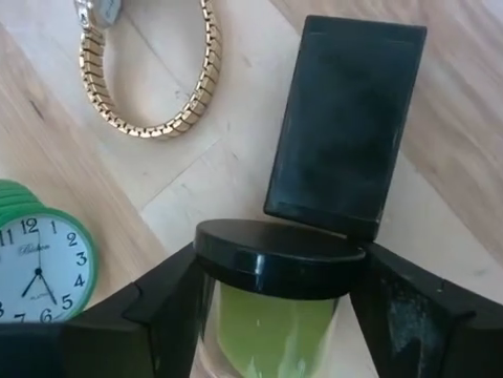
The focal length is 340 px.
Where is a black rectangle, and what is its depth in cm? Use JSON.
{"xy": [358, 57], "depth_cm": 9.7}
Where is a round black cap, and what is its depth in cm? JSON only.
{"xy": [278, 260], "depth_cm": 7.4}
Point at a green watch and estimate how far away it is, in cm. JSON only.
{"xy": [12, 255], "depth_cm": 10.7}
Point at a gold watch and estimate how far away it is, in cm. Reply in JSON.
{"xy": [177, 125], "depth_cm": 12.0}
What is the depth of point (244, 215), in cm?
12.3
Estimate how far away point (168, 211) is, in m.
0.13
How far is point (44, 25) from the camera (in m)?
0.14
